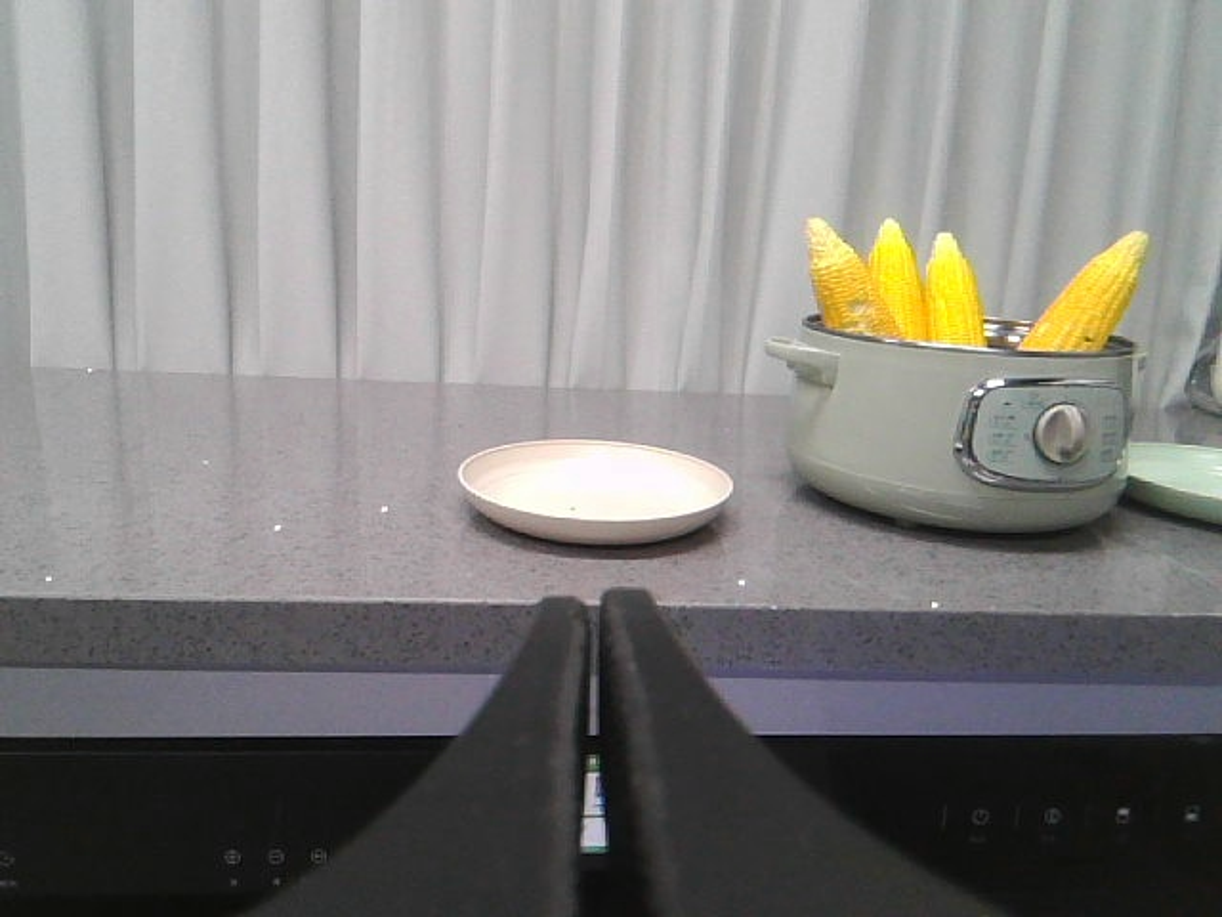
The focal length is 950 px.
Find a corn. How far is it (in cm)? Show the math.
Location: (1083, 316)
Edges: (1070, 282), (1119, 318)
Size in pixels = √((1119 − 1070)² + (318 − 282)²) = 61 px
Physical size ≈ 4.3 cm
Distance from the camera = focal length × physical size / size in pixels = 950 × 4.3 / 61 = 67.0 cm
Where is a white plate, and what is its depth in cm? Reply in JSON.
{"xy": [583, 491], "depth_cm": 69.8}
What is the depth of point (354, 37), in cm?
104.6
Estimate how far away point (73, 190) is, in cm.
105.9
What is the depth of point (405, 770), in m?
0.55
